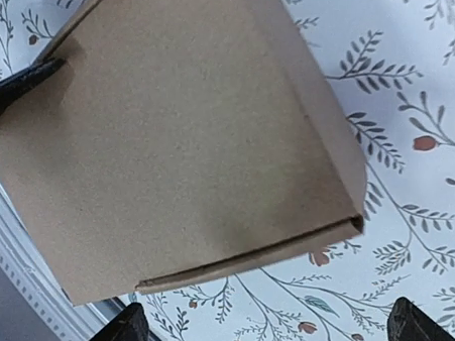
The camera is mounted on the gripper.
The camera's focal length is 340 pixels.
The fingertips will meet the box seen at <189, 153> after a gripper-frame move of 25 mm to the left, 39 mm up and 34 mm forward.
